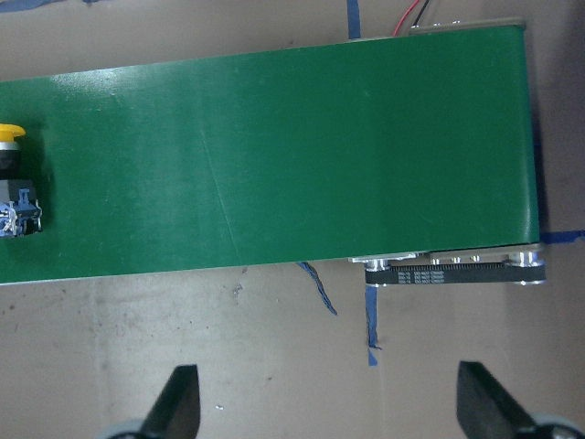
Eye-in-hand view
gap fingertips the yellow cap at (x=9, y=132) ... 281 millimeters
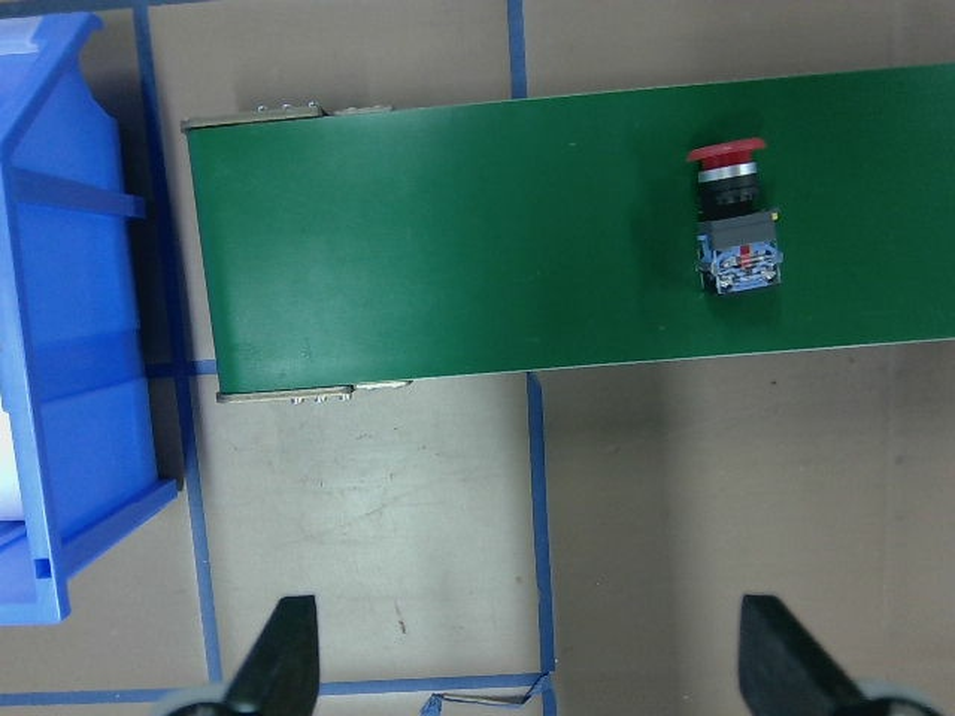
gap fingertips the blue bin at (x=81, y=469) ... 325 millimeters
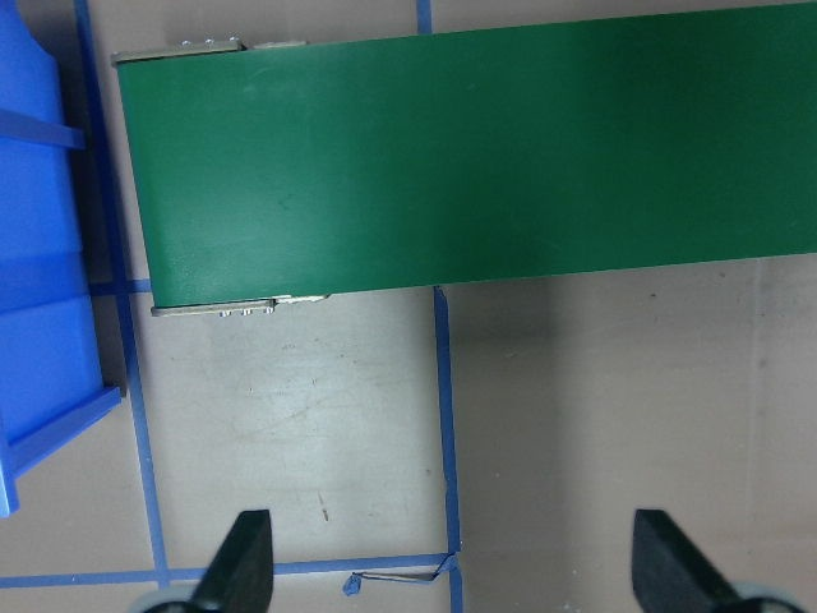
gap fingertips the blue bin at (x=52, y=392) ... 335 millimeters
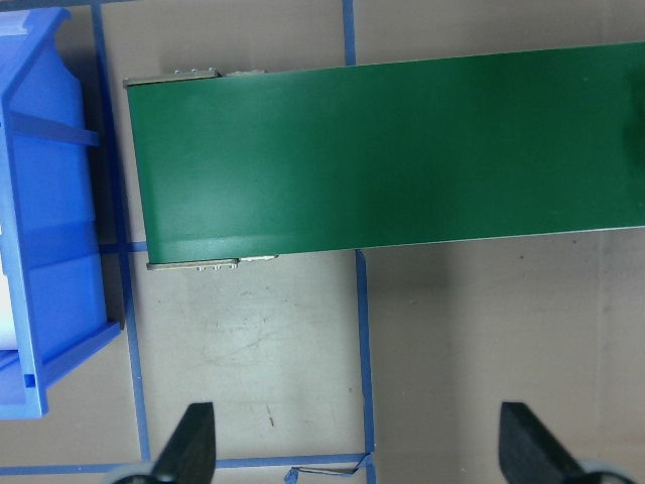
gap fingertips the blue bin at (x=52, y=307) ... 324 millimeters
